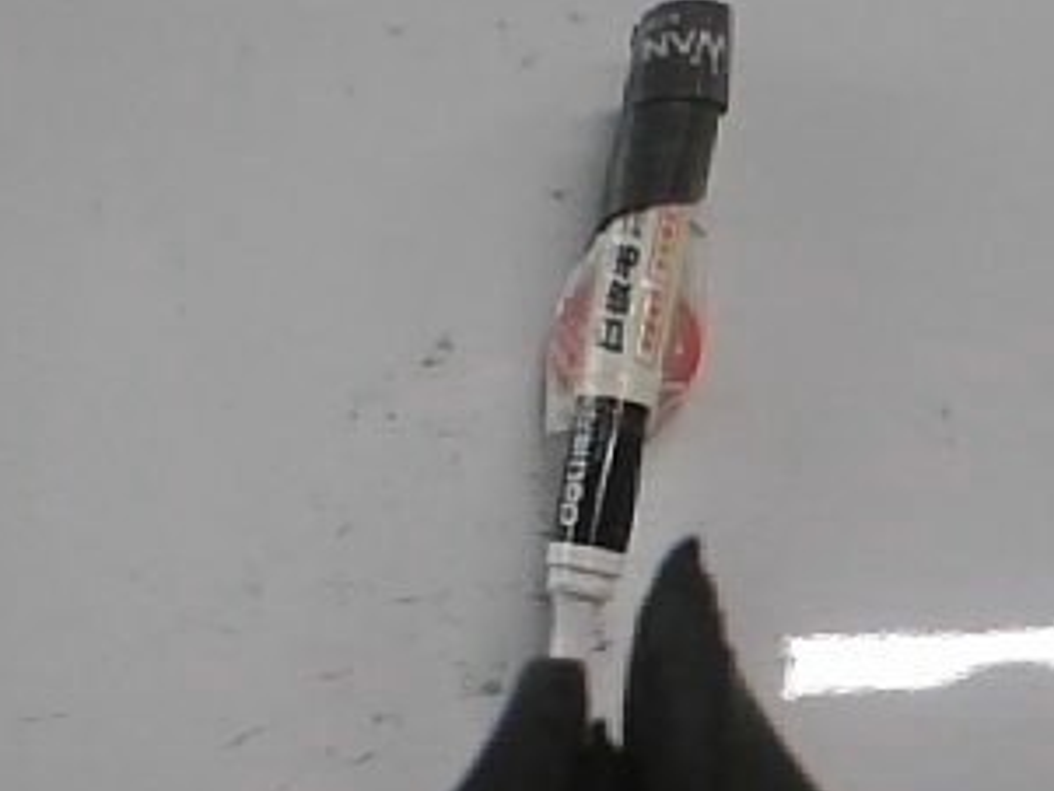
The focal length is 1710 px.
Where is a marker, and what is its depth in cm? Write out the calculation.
Pixel: (628, 316)
Edge pixels: (557, 317), (699, 338)
Size in the image = √((699 − 557)² + (338 − 317)²) = 144 px
Actual size ≈ 2.8 cm
Depth = focal length × actual size / size in the image = 1710 × 2.8 / 144 = 33.2 cm
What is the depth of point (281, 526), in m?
0.339
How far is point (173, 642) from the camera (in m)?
0.335
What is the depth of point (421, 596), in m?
0.336
